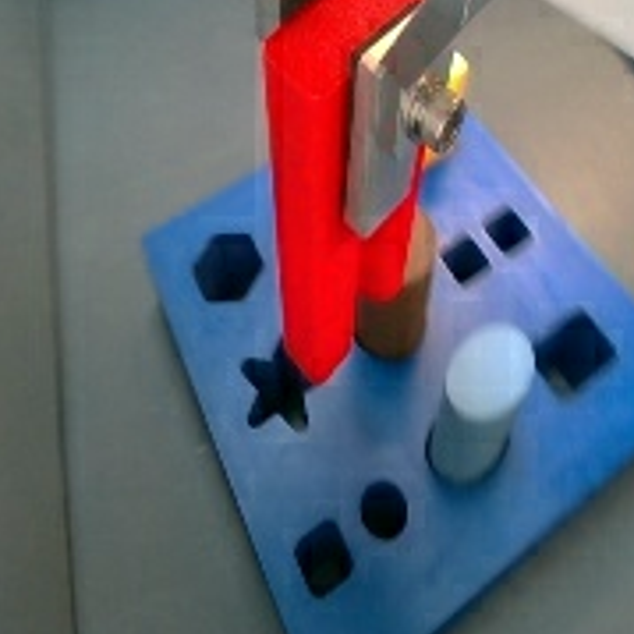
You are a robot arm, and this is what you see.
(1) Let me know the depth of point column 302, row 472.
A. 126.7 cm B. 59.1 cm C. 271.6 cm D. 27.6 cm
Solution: D. 27.6 cm
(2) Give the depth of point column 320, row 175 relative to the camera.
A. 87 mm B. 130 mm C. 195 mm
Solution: B. 130 mm
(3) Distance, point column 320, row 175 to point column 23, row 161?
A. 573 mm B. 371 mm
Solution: B. 371 mm
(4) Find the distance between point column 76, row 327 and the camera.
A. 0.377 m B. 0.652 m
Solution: A. 0.377 m
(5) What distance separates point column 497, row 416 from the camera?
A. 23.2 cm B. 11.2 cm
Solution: A. 23.2 cm
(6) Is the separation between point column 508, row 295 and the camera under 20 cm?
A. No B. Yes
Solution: A. No
